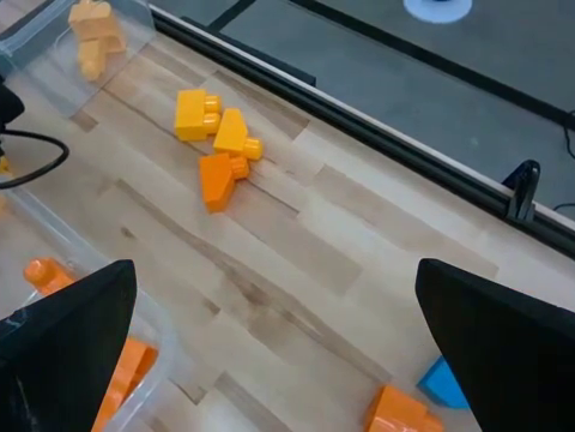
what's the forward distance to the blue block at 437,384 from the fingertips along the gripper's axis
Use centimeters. Something like 17.3 cm.
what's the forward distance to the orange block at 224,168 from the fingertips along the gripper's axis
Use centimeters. Something like 36.2 cm.
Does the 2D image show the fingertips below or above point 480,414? In the 2D image, the fingertips are above point 480,414.
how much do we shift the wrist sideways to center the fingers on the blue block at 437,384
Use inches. Around 6.2 in to the right.
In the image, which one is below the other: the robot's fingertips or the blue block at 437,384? The blue block at 437,384 appears below the robot's fingertips in the image.
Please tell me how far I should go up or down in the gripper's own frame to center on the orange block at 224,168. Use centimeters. Move 5.9 cm down.
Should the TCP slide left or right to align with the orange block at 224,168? For the orange block at 224,168, it's left.
